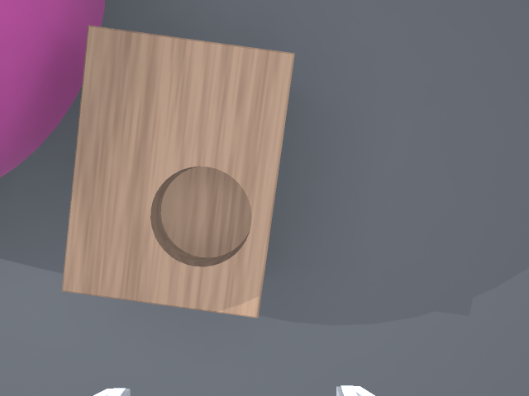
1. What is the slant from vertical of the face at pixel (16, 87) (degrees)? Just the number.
5
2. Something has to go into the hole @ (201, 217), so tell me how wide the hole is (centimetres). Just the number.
2.6
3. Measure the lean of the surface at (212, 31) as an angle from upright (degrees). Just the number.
90
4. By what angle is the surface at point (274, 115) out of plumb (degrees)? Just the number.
90
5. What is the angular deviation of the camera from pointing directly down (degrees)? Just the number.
5
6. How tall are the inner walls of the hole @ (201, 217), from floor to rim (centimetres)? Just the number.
1.1
